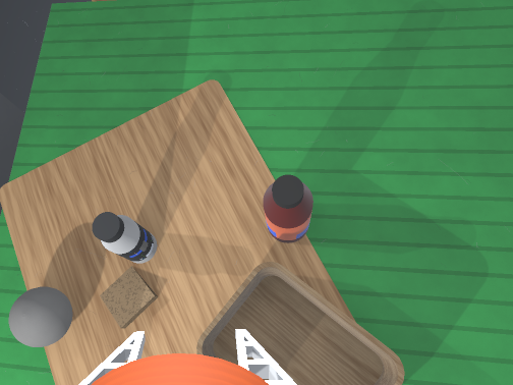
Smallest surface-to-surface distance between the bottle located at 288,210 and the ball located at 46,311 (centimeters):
25
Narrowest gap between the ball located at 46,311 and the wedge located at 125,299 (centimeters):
3
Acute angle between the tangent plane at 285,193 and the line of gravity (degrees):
90
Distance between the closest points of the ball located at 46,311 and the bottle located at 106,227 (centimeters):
8
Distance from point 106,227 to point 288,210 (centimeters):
18
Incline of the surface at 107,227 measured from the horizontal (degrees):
0
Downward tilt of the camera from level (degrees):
71
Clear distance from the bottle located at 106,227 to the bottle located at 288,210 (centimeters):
14
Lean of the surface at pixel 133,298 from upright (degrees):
74
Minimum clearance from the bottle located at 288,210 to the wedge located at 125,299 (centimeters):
16
